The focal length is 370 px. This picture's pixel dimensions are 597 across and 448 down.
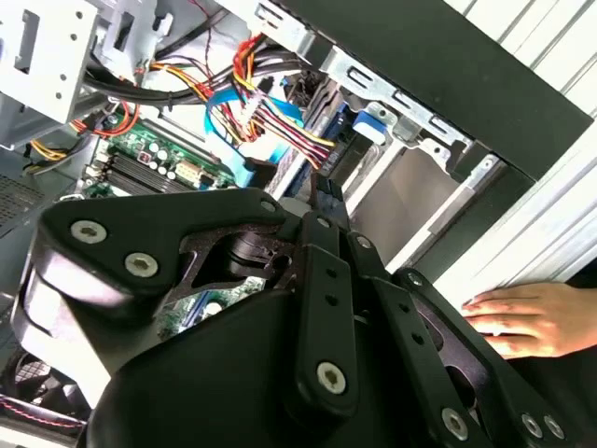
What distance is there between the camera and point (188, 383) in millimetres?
60

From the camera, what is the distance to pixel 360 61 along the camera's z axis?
0.163m

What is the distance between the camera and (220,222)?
96 mm

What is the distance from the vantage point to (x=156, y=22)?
0.254 meters

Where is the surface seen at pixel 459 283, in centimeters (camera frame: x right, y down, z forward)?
(19.2, 7.2, 43.5)

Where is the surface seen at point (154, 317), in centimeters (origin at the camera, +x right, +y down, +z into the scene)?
(-2.9, 1.9, 7.4)

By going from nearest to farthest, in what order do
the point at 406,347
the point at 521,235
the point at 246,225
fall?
the point at 406,347
the point at 246,225
the point at 521,235

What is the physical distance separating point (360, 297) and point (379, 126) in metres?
0.108

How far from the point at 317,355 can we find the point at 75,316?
0.045m

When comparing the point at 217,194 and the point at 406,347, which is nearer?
the point at 406,347

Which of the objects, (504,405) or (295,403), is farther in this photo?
(504,405)

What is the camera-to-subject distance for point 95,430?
50 mm

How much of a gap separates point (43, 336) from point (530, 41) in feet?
1.263

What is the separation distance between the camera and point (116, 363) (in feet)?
0.212

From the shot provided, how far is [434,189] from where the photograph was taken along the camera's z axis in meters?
0.250

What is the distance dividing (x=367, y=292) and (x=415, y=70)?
0.353ft

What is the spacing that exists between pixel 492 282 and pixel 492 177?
295mm

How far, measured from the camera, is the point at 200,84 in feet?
0.855

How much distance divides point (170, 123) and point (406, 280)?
0.290 metres

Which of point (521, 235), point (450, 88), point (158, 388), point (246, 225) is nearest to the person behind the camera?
point (158, 388)

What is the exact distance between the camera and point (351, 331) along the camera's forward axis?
0.255ft

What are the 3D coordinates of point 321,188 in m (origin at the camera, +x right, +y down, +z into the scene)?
(0.010, -0.014, 0.155)

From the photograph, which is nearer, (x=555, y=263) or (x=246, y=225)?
(x=246, y=225)
